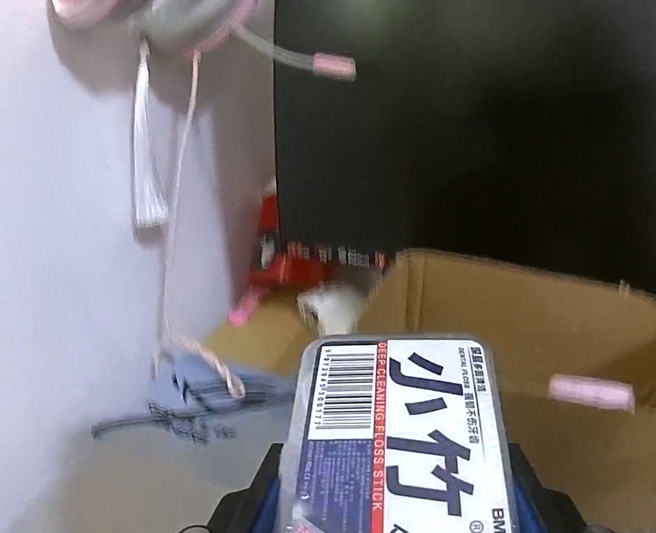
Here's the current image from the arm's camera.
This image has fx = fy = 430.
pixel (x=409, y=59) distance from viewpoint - 10.9in
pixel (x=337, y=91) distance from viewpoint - 12.0in
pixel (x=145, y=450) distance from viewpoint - 10.7in
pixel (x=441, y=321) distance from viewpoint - 13.2in
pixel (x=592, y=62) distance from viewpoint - 9.1in
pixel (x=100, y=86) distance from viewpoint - 11.6in
